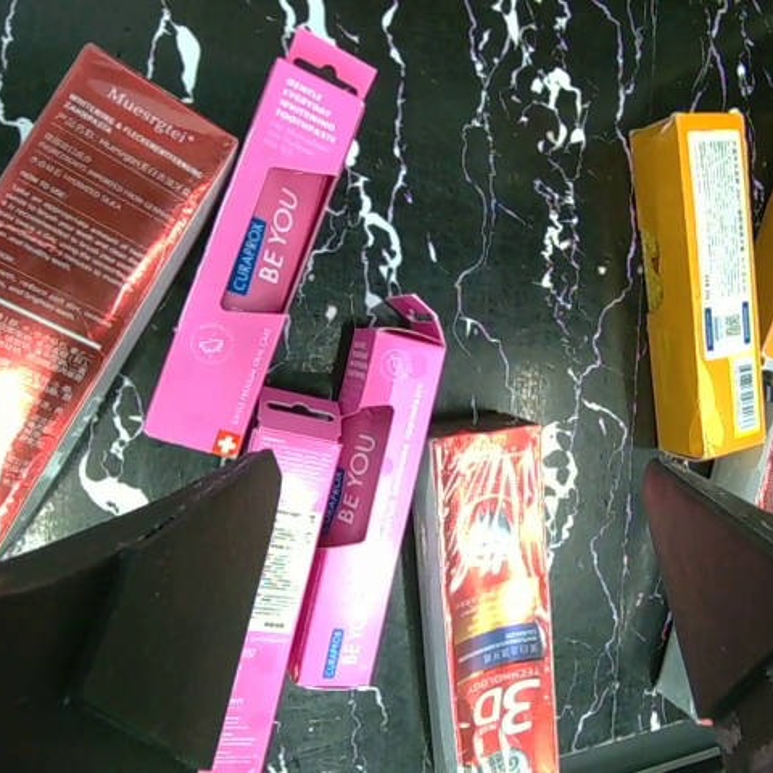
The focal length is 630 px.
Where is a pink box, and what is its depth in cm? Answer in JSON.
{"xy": [393, 371], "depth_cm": 27.1}
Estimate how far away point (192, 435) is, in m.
0.246
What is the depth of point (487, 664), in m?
0.304
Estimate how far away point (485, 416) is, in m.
0.332
